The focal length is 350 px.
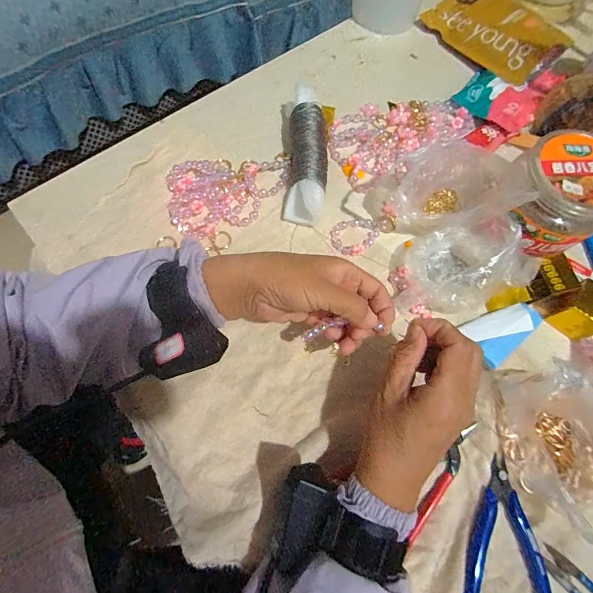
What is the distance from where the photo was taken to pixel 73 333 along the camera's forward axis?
0.958 ft

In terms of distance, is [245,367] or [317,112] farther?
[317,112]

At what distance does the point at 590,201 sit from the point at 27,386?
1.689ft

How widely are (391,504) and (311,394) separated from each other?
0.121 meters

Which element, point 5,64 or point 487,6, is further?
point 5,64

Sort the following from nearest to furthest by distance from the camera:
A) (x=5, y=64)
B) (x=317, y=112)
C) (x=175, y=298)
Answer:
(x=175, y=298) < (x=317, y=112) < (x=5, y=64)

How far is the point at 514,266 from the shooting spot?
1.139 feet

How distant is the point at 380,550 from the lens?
9.58 inches

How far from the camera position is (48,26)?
0.692 m

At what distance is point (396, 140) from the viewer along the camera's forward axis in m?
0.458

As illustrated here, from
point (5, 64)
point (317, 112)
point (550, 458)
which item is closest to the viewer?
point (550, 458)

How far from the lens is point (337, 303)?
28.2 centimetres

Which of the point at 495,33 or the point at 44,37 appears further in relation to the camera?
the point at 44,37

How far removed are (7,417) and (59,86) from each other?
79.8 centimetres

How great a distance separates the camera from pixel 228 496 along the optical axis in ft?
1.015

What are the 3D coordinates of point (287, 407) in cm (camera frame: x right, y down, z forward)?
(-0.9, 10.9, 34.2)

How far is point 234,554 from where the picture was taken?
0.981 feet

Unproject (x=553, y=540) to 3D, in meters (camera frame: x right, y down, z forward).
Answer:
(0.228, 0.217, 0.310)

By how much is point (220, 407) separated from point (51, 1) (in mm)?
867

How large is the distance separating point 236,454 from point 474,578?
0.733 feet

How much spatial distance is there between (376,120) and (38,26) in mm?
714

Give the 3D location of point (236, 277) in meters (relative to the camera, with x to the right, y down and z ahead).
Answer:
(-0.049, -0.016, 0.288)

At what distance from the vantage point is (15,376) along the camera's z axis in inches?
10.70
